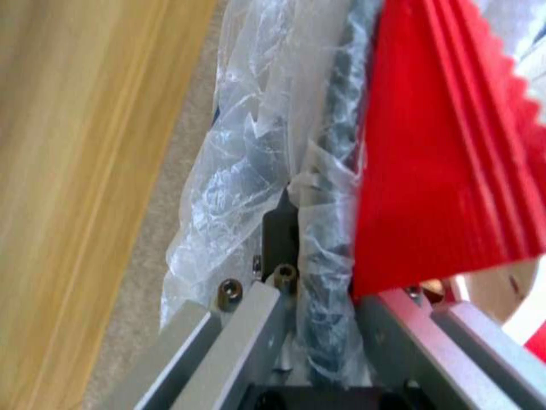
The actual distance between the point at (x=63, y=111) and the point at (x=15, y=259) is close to 15cm.
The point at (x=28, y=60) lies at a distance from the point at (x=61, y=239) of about 16cm.
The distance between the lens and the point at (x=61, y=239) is 34cm.
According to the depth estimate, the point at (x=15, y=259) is 34cm from the camera.
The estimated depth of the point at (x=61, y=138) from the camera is 34cm.
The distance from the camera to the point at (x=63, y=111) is 34cm.
